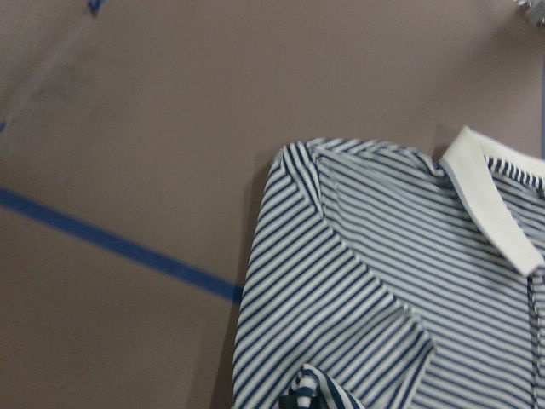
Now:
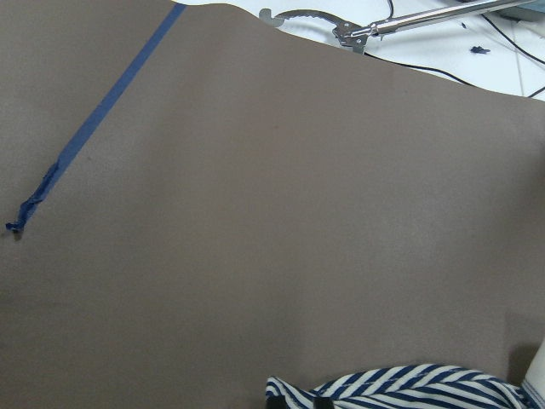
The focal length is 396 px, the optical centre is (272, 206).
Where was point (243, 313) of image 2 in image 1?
[254, 98]
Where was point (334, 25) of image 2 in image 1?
out of view
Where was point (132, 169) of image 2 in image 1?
out of view
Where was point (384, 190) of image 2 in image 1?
[365, 38]
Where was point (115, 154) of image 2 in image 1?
out of view
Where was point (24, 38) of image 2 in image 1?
out of view
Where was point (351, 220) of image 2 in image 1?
[337, 54]
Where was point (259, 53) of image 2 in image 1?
out of view
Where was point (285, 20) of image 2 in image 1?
out of view
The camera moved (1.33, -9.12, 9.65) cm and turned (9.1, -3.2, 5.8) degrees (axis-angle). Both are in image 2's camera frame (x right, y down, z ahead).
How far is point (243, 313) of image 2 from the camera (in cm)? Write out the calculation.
In image 1: (254, 98)
Lens distortion: small
Without the rotation = (254, 98) rotated by (-9.1, 3.2, -5.8) degrees = (269, 164)
Shift in y = 164 − 313 = -149 px
Pixels from centre = 164 − 206 = -42 px
Depth = (focal length × move down − pixels from centre × move ahead) ÷ shift = (396 × (-9.12) − (-42) × 9.65) ÷ (-149) = (-3611.52 − (-405.3)) ÷ (-149) = -3206.22 ÷ (-149) = 21.5 cm
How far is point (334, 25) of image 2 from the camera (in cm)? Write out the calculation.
In image 1: out of view, so can't triangulate
Depth by eye ≈ 54.4 cm
